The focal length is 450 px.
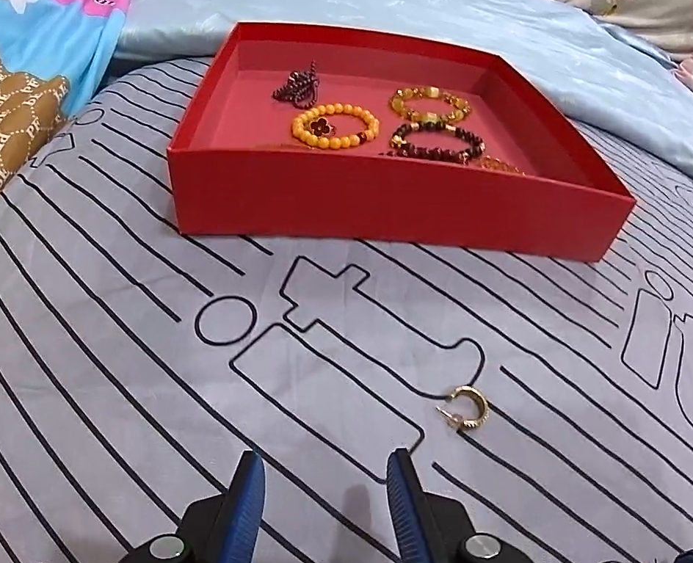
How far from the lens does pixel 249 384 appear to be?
6.46 inches

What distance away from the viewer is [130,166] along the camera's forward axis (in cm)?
25.1

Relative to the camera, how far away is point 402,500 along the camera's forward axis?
9.6cm

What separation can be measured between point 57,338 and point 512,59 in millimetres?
487

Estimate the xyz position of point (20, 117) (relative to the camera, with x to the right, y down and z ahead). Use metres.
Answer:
(-0.245, -0.138, 0.266)

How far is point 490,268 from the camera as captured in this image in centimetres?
22.7

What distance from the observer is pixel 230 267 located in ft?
0.669

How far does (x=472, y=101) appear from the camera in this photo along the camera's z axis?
390 mm

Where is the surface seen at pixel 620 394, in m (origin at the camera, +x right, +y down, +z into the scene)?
(0.134, 0.050, 0.185)

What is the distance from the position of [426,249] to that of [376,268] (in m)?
0.032

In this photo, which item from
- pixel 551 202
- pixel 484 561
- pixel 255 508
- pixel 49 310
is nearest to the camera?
pixel 484 561

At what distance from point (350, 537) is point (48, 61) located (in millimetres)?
436

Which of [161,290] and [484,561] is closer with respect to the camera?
[484,561]

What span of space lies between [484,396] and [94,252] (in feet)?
0.632

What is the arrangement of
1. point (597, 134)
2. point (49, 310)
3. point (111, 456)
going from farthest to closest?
point (597, 134) → point (49, 310) → point (111, 456)

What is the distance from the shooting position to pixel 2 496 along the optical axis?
0.371 feet

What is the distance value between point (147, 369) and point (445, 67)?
368 millimetres

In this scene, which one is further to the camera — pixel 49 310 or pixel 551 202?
pixel 551 202

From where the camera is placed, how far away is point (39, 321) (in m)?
0.167

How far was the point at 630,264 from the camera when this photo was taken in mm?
259

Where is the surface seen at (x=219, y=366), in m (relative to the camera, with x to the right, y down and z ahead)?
(-0.049, 0.032, 0.168)

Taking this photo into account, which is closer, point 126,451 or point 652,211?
point 126,451

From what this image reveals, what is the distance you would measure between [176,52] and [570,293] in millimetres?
397
